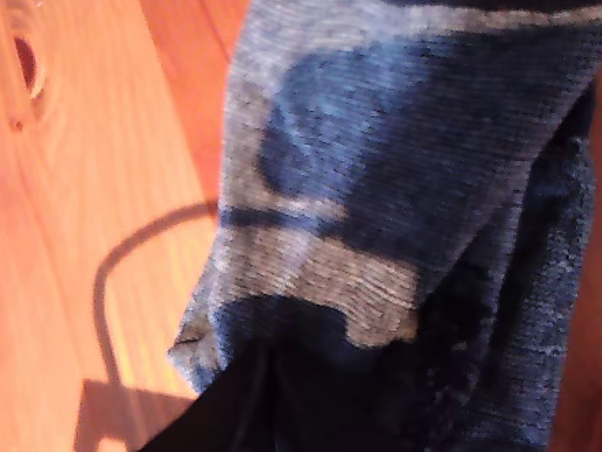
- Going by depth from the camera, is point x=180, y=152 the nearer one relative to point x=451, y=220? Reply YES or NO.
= NO
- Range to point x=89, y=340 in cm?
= 16.3
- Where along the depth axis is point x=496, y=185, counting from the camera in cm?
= 10.1
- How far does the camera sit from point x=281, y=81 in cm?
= 11.7
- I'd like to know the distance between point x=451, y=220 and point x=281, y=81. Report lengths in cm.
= 4.1
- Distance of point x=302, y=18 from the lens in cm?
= 11.4
